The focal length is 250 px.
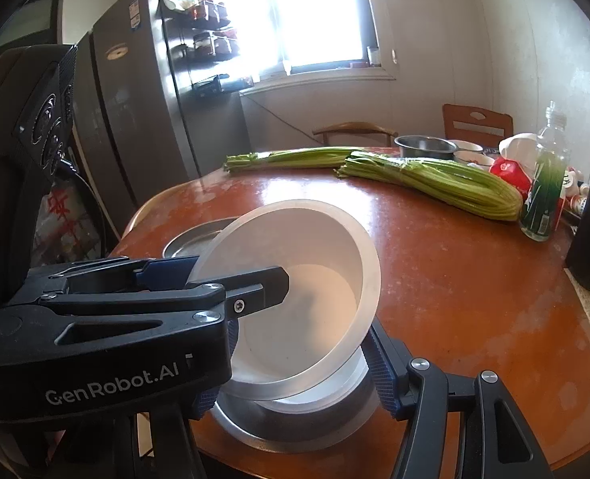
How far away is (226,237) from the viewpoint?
0.14m

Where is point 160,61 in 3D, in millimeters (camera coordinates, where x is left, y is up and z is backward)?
(552, 735, -698)

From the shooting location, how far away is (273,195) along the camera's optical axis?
1.699 feet

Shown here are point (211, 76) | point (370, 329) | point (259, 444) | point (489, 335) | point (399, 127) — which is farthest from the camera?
point (399, 127)

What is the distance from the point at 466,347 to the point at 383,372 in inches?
7.00

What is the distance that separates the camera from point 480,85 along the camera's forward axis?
0.90 m

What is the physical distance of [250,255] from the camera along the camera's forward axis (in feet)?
0.50

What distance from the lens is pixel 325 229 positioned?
0.13 m

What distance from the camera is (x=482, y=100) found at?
94.5cm

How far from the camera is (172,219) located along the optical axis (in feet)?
1.70

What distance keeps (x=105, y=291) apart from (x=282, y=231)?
109 mm

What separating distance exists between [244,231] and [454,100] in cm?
149.5

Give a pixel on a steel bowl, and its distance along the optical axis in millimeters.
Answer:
(304, 437), 116 millimeters

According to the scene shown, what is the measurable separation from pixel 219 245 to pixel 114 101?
129.0cm

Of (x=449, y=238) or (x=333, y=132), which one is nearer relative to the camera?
(x=449, y=238)

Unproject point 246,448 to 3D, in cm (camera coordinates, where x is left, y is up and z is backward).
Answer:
(4.0, -16.8, -14.4)

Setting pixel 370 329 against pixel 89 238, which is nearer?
pixel 370 329

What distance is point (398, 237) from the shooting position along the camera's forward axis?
1.102ft
